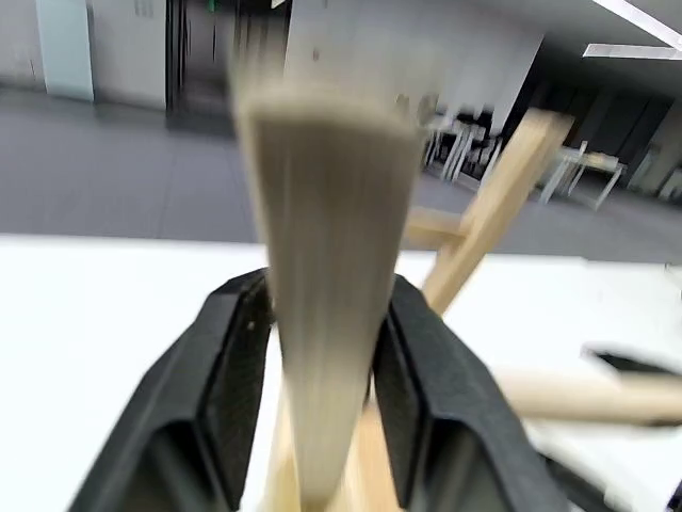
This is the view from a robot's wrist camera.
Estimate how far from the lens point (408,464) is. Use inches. Roughly 2.6 inches.
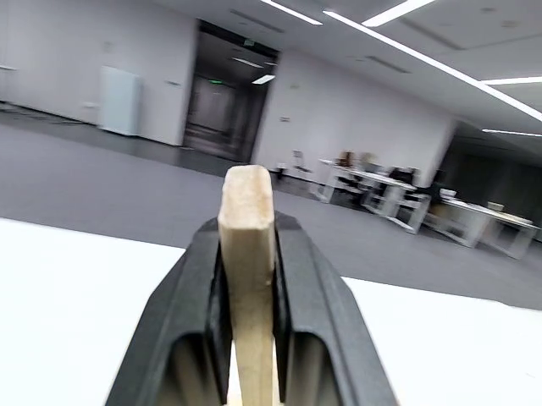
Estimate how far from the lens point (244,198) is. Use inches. Roughly 2.8 inches.
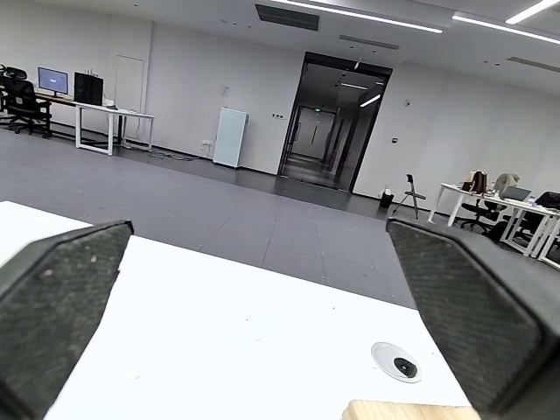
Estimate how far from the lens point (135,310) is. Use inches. Roughly 12.5 inches.
